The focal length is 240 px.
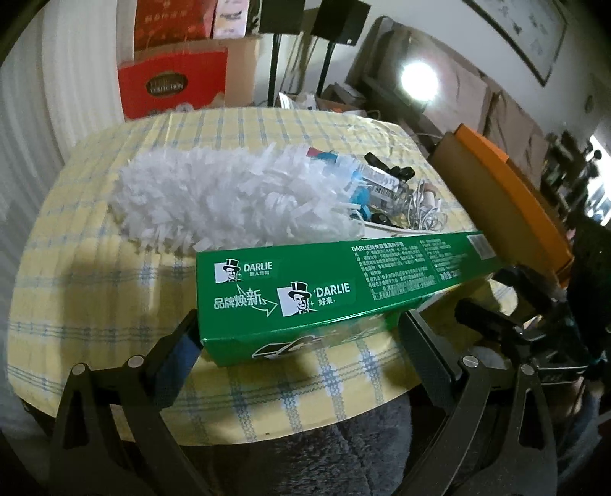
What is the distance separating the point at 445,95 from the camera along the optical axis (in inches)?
28.23

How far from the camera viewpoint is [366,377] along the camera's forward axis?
0.444ft

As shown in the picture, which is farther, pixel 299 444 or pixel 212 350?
pixel 299 444

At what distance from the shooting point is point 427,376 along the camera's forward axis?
0.07 m

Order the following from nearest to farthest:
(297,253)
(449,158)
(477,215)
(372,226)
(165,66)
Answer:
(297,253), (372,226), (477,215), (449,158), (165,66)

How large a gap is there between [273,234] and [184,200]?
61mm

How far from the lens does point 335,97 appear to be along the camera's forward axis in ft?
3.04

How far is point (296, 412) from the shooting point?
116mm

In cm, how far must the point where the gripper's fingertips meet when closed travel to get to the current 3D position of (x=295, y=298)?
3.7

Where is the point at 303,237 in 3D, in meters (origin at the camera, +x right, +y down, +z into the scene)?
(0.000, -0.004, 0.130)

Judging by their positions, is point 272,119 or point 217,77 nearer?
point 272,119

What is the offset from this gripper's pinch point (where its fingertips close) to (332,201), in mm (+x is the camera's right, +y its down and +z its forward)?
(17, -61, 7)

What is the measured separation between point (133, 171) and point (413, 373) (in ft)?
0.82

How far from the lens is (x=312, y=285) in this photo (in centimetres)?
10.1

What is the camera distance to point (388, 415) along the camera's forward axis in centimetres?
13.3

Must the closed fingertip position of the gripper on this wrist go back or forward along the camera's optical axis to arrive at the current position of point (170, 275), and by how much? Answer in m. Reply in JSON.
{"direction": "forward", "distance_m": 0.021}

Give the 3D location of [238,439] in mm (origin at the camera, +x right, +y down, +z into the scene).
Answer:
(-38, 115, 100)

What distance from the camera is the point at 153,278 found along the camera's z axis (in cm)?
14.6

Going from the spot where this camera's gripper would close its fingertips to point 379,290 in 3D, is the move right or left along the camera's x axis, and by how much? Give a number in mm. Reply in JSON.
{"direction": "right", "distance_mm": 36}

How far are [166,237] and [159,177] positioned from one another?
40 millimetres

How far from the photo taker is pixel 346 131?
33.2cm

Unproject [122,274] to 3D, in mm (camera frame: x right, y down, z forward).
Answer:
(-139, 22, 141)

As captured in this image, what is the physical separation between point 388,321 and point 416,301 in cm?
2.3

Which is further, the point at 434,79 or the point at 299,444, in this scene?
the point at 434,79

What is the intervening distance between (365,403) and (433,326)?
0.09 meters

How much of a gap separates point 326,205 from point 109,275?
0.17 m

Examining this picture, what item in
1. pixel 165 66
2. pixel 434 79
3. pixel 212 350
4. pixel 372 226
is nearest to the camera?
pixel 212 350
